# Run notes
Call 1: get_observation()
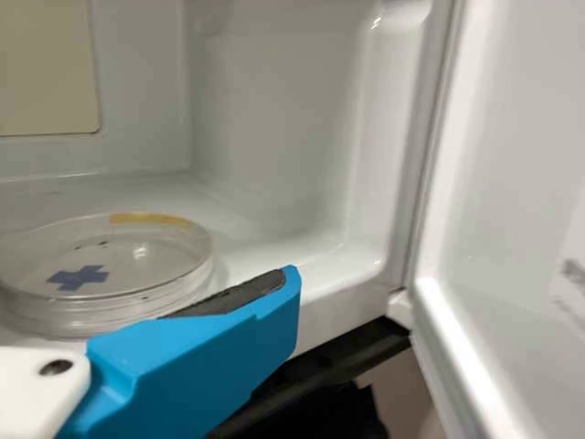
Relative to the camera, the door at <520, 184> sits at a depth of 0.152 m.
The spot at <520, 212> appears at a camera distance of 0.151 m.
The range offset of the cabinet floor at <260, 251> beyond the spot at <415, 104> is 0.047 m.
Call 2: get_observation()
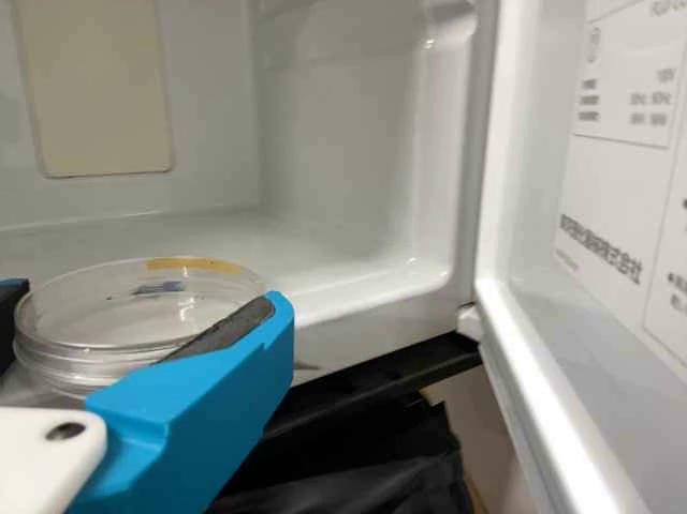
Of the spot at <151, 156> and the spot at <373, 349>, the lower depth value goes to the spot at <373, 349>.
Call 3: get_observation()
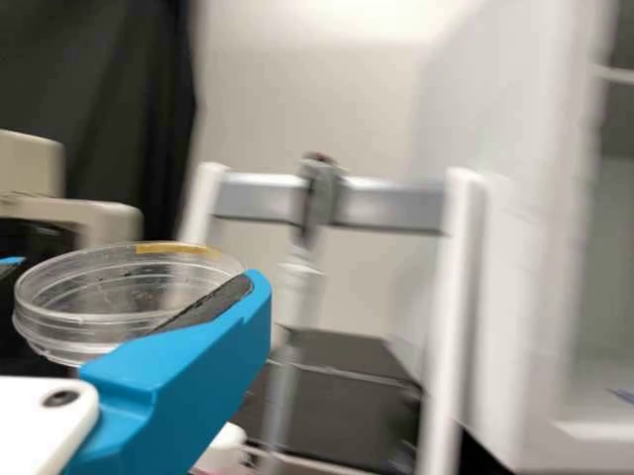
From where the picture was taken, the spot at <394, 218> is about 0.383 m away.
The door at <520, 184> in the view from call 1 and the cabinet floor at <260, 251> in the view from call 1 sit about 0.141 m from each other.
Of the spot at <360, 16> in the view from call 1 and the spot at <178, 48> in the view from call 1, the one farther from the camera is the spot at <178, 48> in the view from call 1.
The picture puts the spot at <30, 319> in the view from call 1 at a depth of 0.157 m.
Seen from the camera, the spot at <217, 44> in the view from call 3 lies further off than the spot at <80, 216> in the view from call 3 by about 0.699 m.
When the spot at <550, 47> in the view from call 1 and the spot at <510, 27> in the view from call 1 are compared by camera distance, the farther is the spot at <510, 27> in the view from call 1.
